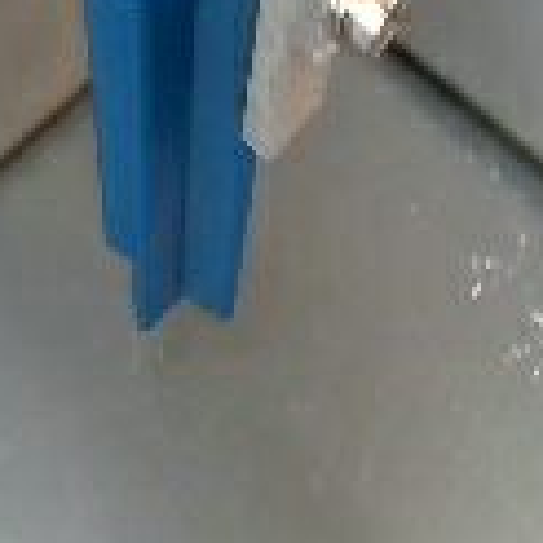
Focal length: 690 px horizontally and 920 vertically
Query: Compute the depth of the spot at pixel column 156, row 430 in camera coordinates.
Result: 22.8 centimetres
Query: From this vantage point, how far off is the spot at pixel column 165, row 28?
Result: 12.5 centimetres
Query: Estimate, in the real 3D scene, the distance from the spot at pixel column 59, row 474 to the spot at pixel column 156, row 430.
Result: 3.3 centimetres
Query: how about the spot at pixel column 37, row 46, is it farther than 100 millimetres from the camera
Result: Yes
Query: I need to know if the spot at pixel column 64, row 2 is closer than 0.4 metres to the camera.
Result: Yes
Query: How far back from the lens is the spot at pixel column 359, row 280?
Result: 26.0 centimetres
